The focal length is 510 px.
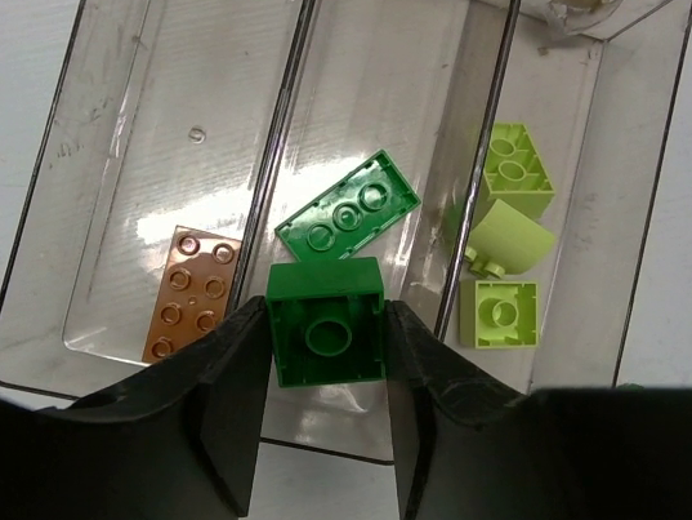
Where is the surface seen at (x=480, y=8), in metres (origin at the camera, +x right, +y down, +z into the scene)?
(0.066, -0.125, 0.247)

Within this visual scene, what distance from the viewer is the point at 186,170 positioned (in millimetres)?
240

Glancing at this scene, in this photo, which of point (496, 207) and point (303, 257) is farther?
point (303, 257)

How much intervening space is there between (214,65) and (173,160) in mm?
50

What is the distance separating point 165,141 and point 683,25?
237 millimetres

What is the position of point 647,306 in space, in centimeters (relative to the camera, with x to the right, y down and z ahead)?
(16.6, 2.5, 27.6)

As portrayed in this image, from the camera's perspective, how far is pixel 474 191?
0.197 metres

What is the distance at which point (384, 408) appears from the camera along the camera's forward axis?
0.253 metres

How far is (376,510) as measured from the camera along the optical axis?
0.832ft

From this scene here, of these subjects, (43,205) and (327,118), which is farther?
(327,118)

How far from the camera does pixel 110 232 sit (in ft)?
0.771

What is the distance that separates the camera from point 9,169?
0.229 meters

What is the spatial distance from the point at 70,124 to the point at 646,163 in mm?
238

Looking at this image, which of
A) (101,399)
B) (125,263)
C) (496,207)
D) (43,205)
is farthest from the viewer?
(125,263)

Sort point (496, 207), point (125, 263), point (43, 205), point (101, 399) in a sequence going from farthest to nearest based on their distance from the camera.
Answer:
point (125, 263), point (496, 207), point (43, 205), point (101, 399)

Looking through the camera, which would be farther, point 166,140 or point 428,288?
point 166,140

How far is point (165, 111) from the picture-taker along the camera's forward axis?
9.40 inches

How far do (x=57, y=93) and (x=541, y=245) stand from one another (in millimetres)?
197

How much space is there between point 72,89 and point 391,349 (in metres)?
0.154

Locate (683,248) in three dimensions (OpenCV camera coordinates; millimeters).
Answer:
(188, -6, 279)

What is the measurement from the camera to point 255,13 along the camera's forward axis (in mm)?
245

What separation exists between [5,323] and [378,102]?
187 millimetres

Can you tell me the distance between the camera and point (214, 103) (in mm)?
242
